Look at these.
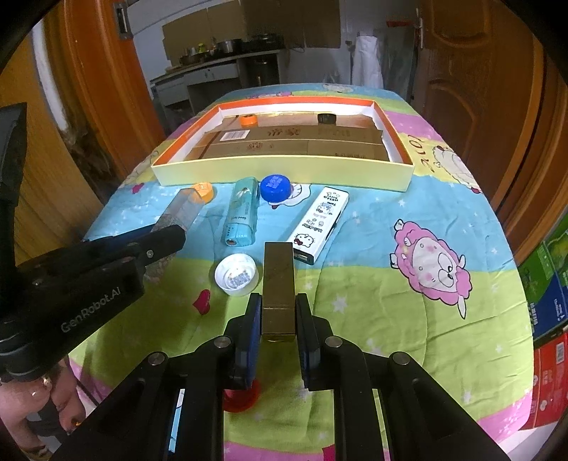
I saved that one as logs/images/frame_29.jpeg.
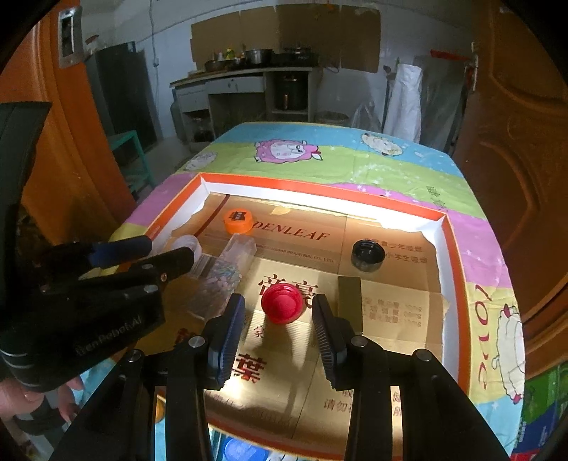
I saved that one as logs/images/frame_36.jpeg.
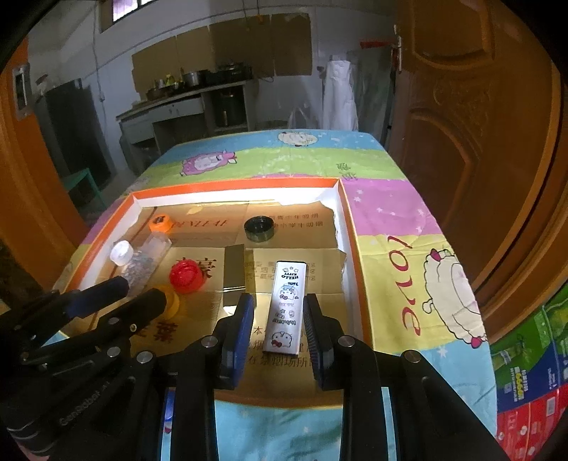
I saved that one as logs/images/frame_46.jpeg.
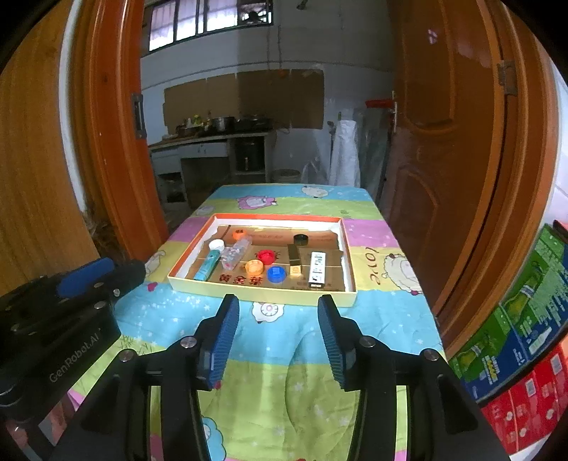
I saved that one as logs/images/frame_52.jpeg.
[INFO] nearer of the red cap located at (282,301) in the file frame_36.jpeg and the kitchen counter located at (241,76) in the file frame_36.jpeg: the red cap
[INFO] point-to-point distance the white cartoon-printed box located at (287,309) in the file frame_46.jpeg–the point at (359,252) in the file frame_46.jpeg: 7.0 centimetres
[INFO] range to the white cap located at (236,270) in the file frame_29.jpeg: 15.4 centimetres
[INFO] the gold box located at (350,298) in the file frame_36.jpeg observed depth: 14.8 centimetres
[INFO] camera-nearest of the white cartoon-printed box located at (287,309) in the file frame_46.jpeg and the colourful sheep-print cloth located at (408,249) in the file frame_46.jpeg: the white cartoon-printed box
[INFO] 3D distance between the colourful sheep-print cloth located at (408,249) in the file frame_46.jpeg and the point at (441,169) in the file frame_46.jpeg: 53.6 centimetres
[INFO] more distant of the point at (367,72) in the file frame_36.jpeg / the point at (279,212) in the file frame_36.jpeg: the point at (367,72) in the file frame_36.jpeg
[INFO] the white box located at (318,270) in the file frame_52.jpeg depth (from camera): 36.3 centimetres
